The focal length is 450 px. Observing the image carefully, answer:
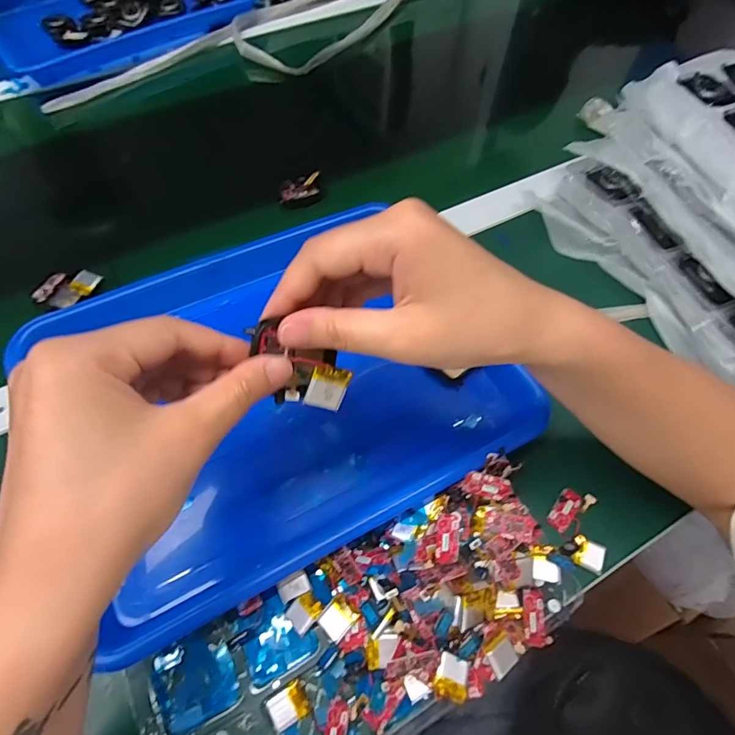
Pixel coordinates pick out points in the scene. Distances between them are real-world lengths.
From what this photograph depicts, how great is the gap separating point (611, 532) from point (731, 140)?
12.14 inches

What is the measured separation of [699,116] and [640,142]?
0.042 m

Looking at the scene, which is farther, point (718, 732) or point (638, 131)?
point (638, 131)

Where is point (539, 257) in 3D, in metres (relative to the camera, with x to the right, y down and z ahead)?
(0.167, -0.107, 0.442)

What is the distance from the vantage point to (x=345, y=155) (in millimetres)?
1953

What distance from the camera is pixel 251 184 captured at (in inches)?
76.25

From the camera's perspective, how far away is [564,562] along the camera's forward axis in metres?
0.282

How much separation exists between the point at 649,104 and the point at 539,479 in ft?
1.051

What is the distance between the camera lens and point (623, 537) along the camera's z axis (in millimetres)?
308

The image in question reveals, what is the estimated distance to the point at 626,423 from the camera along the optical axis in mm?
249

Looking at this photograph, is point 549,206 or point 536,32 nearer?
point 549,206

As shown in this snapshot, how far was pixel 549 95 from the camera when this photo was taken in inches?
41.27

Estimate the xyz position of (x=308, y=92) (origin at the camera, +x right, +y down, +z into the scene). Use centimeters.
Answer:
(-23.4, -109.5, 180.4)

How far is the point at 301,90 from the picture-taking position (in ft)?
5.907

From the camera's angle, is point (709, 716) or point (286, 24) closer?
point (709, 716)

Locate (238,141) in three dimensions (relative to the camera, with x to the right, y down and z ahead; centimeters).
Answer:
(-52.4, -91.6, 184.1)

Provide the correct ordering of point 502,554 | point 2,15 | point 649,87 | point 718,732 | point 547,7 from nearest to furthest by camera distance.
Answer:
point 502,554, point 718,732, point 649,87, point 2,15, point 547,7

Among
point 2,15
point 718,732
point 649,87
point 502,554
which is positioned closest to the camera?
point 502,554

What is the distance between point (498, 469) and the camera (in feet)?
0.971

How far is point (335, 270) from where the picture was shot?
0.189 metres

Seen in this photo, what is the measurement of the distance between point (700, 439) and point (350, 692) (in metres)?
0.247

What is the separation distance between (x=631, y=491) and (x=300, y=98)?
195.6 cm

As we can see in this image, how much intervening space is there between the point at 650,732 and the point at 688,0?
118.5 centimetres
